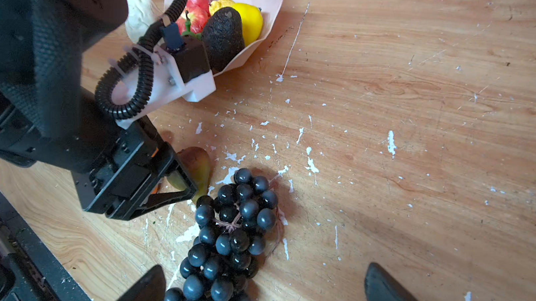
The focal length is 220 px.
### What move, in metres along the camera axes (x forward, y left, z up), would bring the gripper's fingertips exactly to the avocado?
(0.184, 0.054, 0.178)

